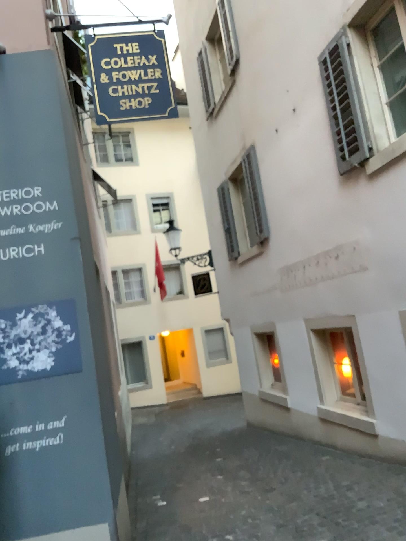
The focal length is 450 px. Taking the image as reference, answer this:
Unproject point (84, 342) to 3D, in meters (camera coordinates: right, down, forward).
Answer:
(-0.81, 0.54, 3.14)

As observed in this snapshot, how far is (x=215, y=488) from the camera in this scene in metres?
4.89

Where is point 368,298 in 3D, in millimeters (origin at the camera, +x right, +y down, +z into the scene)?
(1756, 353, 4809)

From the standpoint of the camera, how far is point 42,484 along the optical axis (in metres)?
2.95

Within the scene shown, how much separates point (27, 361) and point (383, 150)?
143 inches

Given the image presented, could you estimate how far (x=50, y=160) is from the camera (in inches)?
132

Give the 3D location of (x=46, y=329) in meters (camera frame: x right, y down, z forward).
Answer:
(-1.07, 0.45, 3.12)

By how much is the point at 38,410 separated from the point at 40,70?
98.1 inches

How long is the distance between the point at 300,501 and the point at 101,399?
2163 millimetres

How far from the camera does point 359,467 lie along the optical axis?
4887 millimetres

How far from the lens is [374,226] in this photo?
4547 millimetres

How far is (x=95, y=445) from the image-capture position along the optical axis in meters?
3.03

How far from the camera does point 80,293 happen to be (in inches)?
126

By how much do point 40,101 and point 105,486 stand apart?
9.12 ft

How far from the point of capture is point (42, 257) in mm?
3219

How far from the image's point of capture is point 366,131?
4.52 metres

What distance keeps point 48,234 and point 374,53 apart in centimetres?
358
